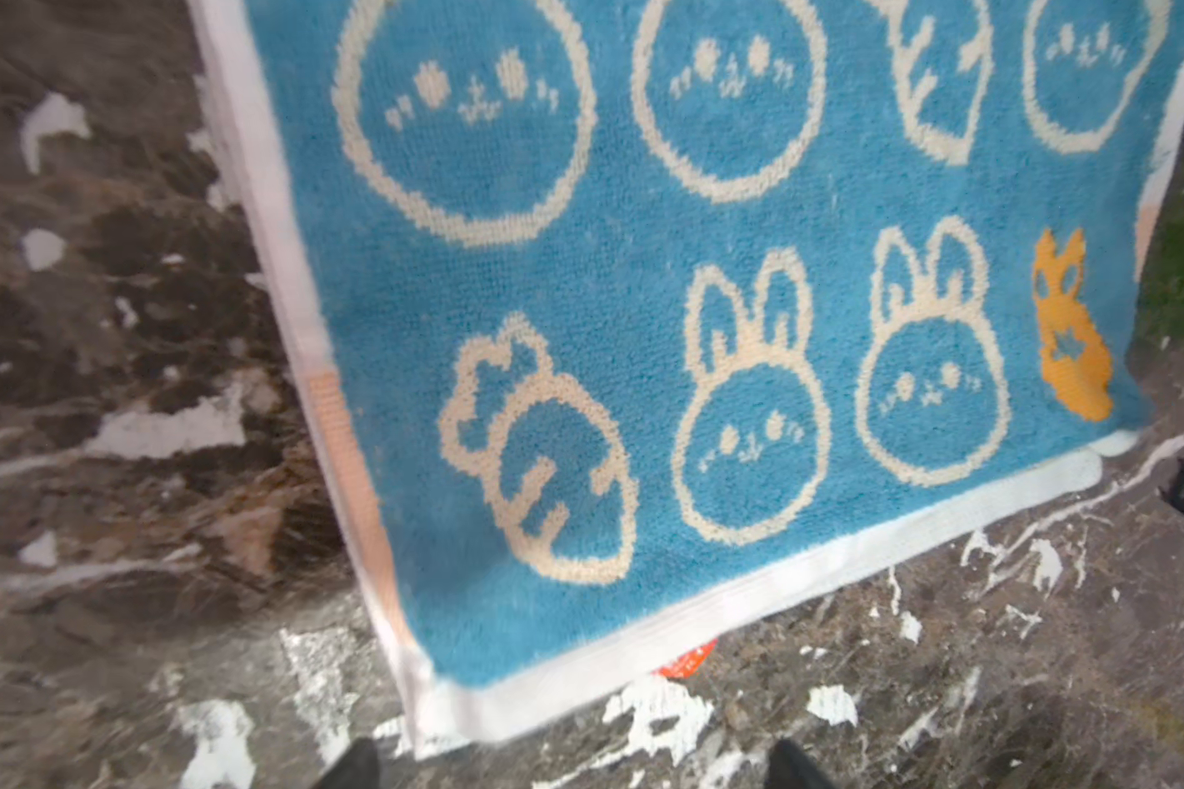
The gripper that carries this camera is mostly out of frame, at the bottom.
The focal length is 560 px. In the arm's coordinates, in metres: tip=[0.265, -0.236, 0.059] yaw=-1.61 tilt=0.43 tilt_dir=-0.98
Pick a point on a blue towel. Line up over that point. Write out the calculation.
Blue towel: at (703, 232)
Spot straight below the gripper: (503, 649)
Error right in the image ≈ 0.050 m
Error up in the image ≈ 0.089 m
Image right, in the arm's axes = (cos(yaw), sin(yaw)) = (cos(-1.61), sin(-1.61)) = (-0.039, -0.999)
Image up, in the arm's axes = (-sin(yaw), cos(yaw)) = (0.999, -0.039)
Move = error right × image right + error up × image up = 0.050 × (-0.039, -0.999) + 0.089 × (0.999, -0.039) = (0.087, -0.053) m
Goal = tip + move = (0.265, -0.236) + (0.087, -0.053) = (0.352, -0.289) m
Distance to move = √(0.087² + (-0.053)²) = 0.102 m
Lined up to begin with (within 0.02 m)? 0.102 ≥ 0.02, so no
